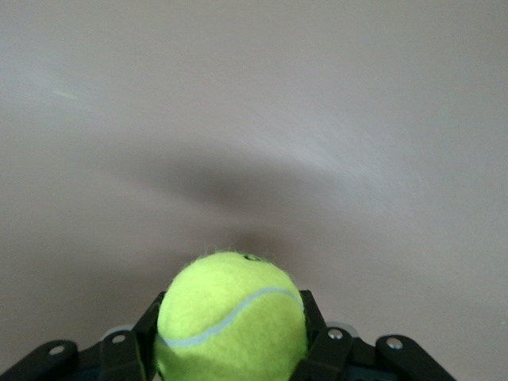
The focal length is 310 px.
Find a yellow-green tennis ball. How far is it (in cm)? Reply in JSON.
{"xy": [232, 321], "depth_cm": 10.6}
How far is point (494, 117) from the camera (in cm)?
23.8
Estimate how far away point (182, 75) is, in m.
0.257
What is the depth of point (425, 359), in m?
0.096
